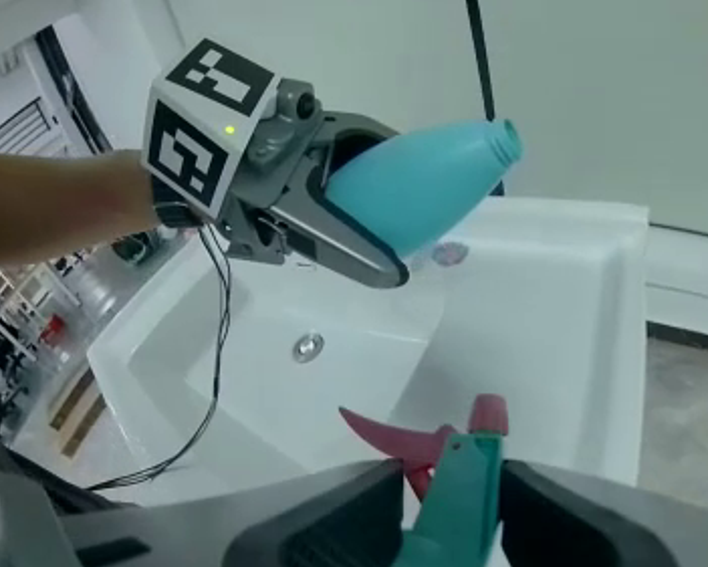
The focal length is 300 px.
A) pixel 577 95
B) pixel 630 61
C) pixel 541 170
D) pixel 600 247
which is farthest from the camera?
pixel 541 170

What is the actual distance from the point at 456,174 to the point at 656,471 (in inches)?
44.16

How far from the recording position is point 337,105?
1.386m

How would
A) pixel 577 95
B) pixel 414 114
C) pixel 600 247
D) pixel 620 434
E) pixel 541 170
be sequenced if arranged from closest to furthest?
pixel 620 434 < pixel 600 247 < pixel 577 95 < pixel 541 170 < pixel 414 114

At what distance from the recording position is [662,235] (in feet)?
2.299

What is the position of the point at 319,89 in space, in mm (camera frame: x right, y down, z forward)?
(-202, -907, 1382)

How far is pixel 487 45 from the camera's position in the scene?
797mm

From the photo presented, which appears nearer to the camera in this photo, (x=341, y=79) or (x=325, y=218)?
(x=325, y=218)

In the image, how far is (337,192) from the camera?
197 mm

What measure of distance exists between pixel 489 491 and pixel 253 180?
0.193 meters

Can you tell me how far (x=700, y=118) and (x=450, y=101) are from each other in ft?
2.756

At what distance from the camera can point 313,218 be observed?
18.2cm

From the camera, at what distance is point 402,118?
1.213 meters

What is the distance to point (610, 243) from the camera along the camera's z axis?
0.904 ft

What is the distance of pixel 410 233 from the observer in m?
0.178

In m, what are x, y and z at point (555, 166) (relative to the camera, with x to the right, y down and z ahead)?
(0.683, -0.443, 0.894)

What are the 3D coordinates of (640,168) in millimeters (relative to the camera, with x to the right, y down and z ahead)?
(877, -413, 673)

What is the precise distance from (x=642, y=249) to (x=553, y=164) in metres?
0.842

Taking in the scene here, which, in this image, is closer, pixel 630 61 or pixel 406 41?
pixel 630 61

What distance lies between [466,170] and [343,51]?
1.366 meters

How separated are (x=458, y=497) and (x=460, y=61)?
1205 mm

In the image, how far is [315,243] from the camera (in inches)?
7.39

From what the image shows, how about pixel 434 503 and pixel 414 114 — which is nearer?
pixel 434 503
